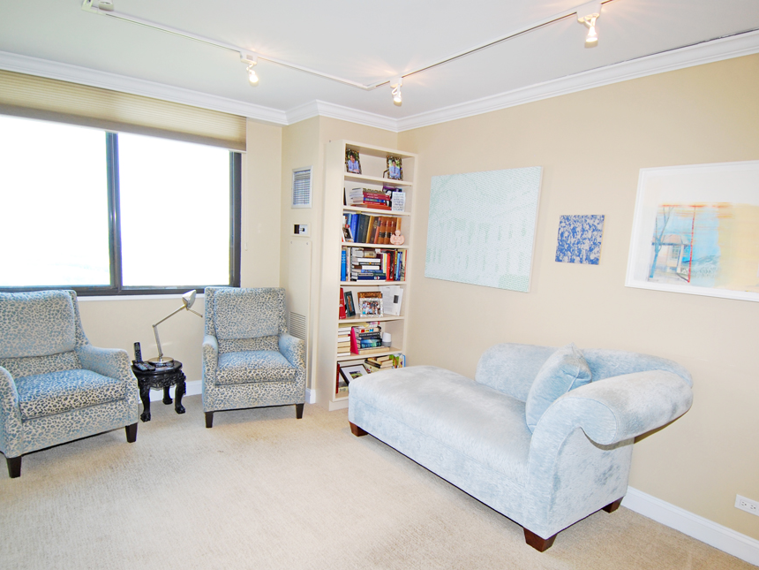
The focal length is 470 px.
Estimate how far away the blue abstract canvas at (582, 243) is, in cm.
301.4
